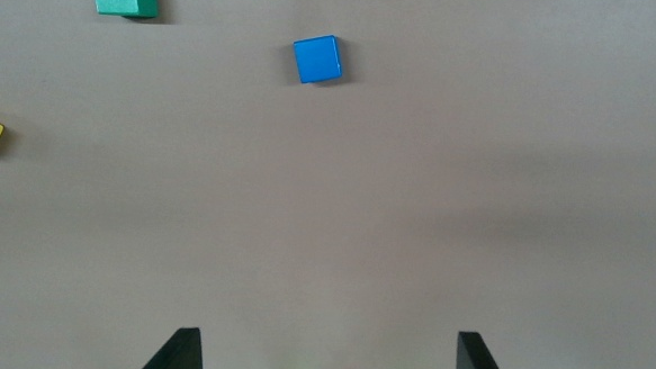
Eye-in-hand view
| fingertips to the blue block located at x=316, y=54 | 41 cm. |
